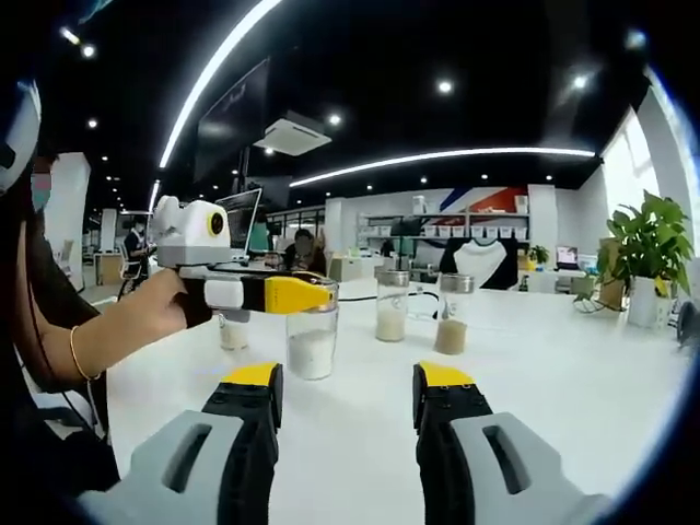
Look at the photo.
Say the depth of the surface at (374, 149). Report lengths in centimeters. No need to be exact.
402
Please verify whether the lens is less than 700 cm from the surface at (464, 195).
yes
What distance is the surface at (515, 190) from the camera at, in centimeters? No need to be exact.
388
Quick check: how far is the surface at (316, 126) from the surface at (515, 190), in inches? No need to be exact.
167
